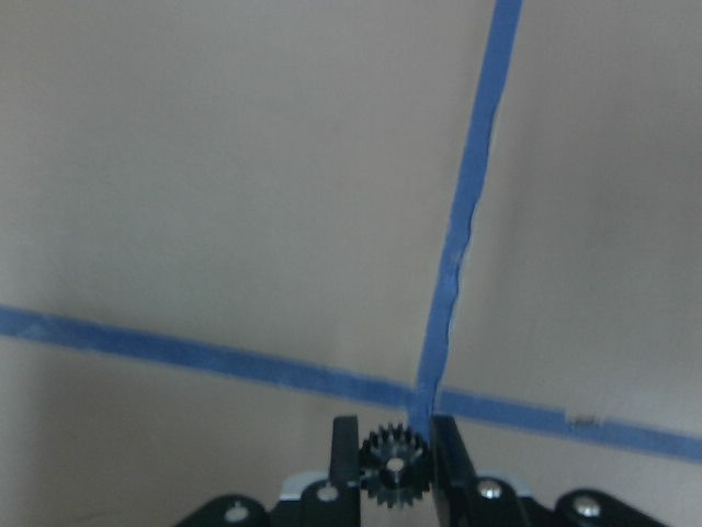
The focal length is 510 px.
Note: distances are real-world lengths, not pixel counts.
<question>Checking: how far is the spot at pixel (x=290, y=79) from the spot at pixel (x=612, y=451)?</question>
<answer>0.19 metres</answer>
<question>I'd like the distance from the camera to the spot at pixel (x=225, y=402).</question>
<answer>0.18 metres</answer>
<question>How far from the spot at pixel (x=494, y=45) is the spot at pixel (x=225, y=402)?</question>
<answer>0.16 metres</answer>
